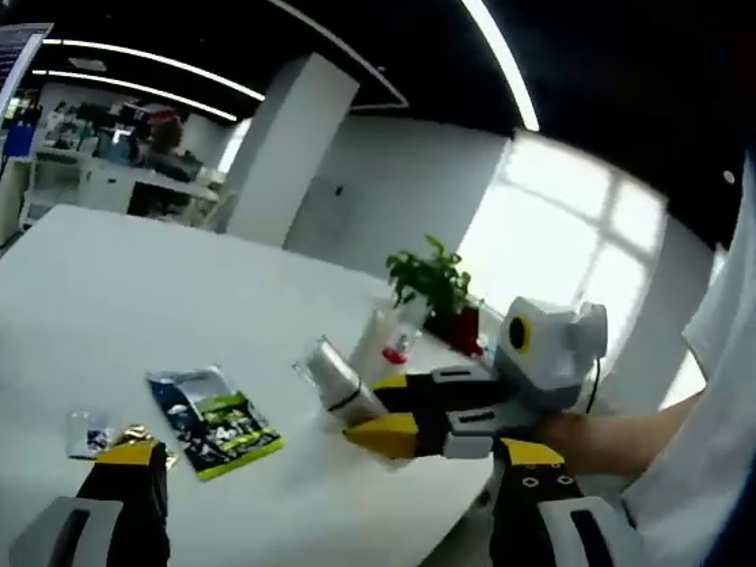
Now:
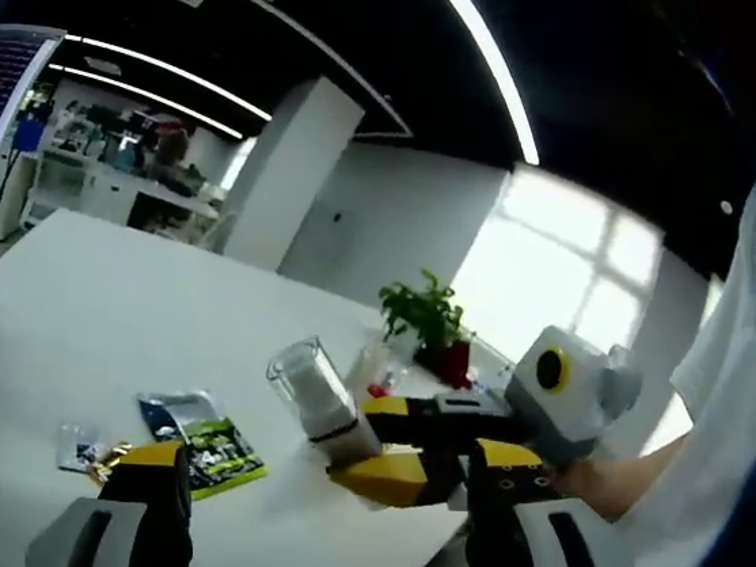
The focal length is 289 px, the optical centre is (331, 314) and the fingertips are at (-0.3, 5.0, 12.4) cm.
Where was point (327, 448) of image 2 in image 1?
[342, 415]
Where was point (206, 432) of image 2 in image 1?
[220, 407]
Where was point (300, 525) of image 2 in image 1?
[322, 495]
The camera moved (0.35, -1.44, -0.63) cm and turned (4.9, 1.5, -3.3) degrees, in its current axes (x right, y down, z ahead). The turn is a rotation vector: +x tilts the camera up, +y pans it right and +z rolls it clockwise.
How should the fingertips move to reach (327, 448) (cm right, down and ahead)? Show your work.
Same point in image 1: (342, 415)
Lens distortion: too large to triangulate
Estimated depth ≈ 13.5 cm
Right of the camera ≈ -0.2 cm
Down from the camera ≈ 6.8 cm
From the fingertips = (right, down, depth) - fingertips = (-0.2, 6.8, 13.5) - (-0.3, 5.0, 12.4) = (0.1, 1.8, 1.1) cm
Between the fingers? maybe
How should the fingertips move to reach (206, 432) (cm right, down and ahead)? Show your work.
Same point in image 1: (220, 407)
Lens distortion: too large to triangulate
Estimated depth ≈ 31.8 cm
Right of the camera ≈ -15.7 cm
Down from the camera ≈ 14.9 cm
From the fingertips = (right, down, depth) - fingertips = (-15.7, 14.9, 31.8) - (-0.3, 5.0, 12.4) = (-15.4, 9.9, 19.4) cm
Between the fingers? no
